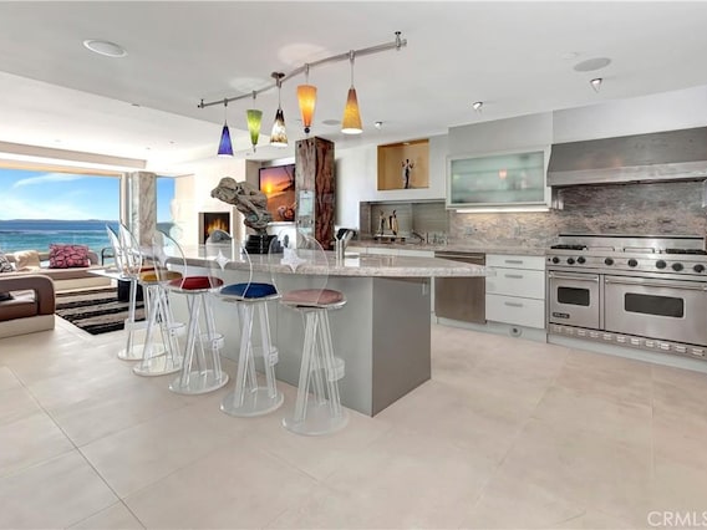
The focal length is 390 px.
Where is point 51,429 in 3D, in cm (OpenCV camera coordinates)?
(-169, 93, 224)

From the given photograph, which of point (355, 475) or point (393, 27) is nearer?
point (355, 475)

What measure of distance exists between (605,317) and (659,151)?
1548mm

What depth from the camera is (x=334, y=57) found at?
2.74 metres

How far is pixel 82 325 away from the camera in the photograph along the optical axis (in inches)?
179

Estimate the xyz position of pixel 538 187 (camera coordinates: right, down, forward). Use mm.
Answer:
(1969, -827, 4056)

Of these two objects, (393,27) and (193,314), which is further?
(193,314)

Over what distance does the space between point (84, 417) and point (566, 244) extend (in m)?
4.39

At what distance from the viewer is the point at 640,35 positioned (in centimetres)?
236

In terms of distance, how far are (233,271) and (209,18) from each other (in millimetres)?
1795

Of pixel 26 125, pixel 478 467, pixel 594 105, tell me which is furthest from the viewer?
pixel 26 125

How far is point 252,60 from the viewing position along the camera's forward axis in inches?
113

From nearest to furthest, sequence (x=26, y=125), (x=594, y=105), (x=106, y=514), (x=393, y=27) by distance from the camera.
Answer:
(x=106, y=514) < (x=393, y=27) < (x=594, y=105) < (x=26, y=125)

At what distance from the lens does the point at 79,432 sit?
2.21 meters

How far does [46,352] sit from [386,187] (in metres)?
4.36

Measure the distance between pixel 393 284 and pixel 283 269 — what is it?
72 cm

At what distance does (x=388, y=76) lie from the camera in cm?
314

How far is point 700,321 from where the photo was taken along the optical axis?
3.03 metres

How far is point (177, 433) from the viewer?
219cm

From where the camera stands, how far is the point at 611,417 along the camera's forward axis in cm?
232

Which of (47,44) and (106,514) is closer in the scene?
(106,514)

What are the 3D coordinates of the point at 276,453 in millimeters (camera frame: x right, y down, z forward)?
(-384, 952, 1973)

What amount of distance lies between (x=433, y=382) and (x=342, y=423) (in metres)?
0.91
